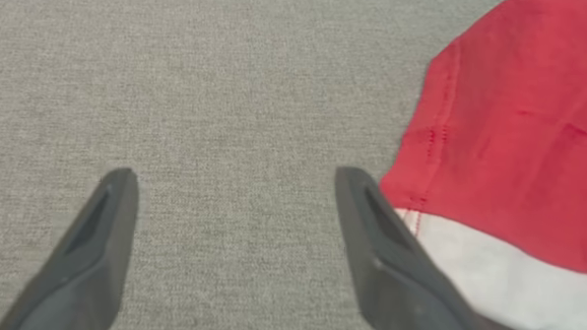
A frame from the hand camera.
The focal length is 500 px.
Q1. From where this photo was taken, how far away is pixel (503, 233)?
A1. 19.0 cm

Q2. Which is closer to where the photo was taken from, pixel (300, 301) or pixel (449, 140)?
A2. pixel (300, 301)

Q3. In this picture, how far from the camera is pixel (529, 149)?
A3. 20.9 cm

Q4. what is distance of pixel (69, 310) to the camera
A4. 7.2 cm

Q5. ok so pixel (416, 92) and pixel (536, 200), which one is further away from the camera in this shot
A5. pixel (416, 92)

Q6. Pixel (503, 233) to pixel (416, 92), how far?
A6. 8.5 cm

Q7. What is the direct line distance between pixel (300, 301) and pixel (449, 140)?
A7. 9.2 cm

